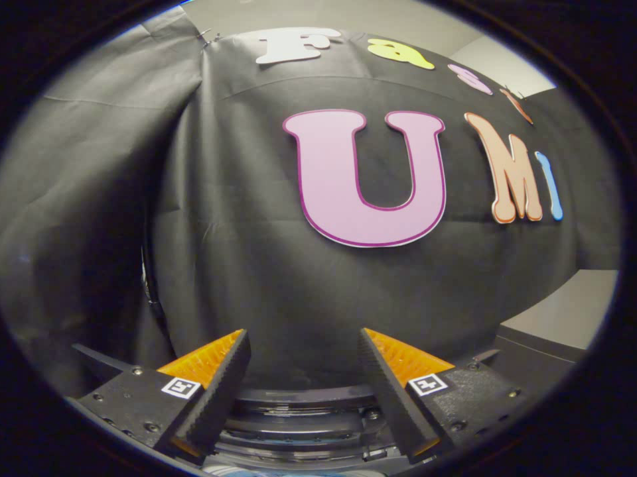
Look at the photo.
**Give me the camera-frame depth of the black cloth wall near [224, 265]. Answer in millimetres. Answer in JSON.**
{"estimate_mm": 344}

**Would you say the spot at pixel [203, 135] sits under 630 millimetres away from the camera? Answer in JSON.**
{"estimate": true}

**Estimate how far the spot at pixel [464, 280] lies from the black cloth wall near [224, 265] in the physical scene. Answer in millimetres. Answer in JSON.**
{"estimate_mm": 451}

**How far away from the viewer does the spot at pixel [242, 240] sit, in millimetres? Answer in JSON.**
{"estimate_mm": 352}

